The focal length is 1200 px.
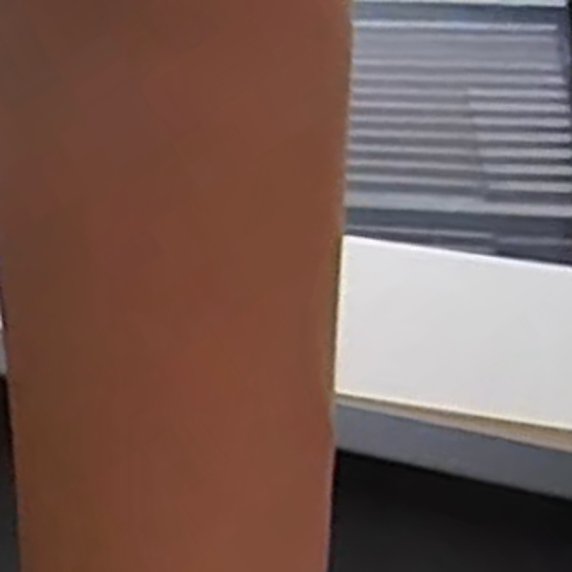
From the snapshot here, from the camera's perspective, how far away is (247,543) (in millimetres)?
211

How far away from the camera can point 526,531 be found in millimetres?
380

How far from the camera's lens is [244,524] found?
0.693 feet

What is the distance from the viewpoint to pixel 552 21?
57.6 centimetres
